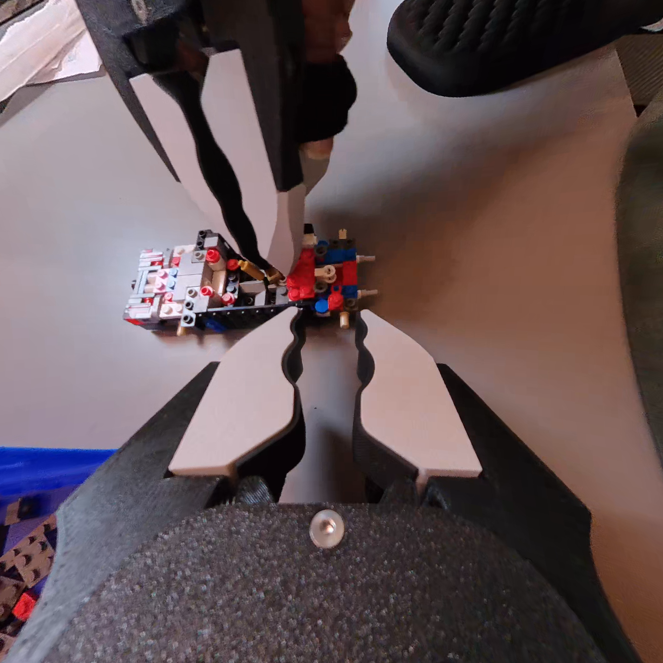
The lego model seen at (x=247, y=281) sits 173 millimeters from the camera.
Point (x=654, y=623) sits 107 millimeters from the camera.
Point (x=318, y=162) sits 137 millimeters from the camera.
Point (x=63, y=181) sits 247 millimeters from the camera.
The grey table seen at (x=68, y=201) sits 238 millimeters from the camera.
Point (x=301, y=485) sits 141 millimeters from the camera.
